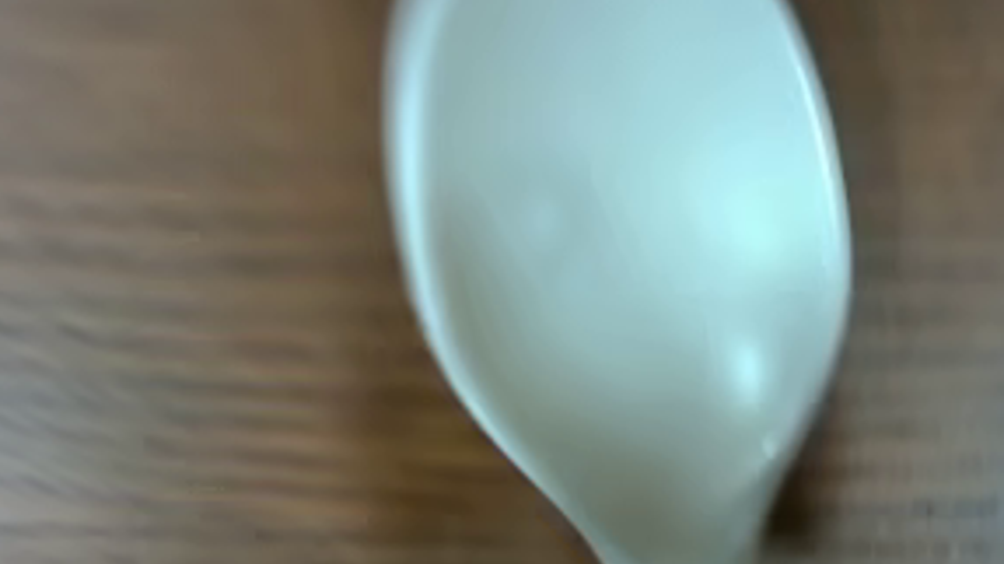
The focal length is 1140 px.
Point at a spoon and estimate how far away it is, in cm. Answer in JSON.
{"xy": [617, 208], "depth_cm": 8.3}
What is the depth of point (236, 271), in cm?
9.6
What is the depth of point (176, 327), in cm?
9.8
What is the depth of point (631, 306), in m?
0.086
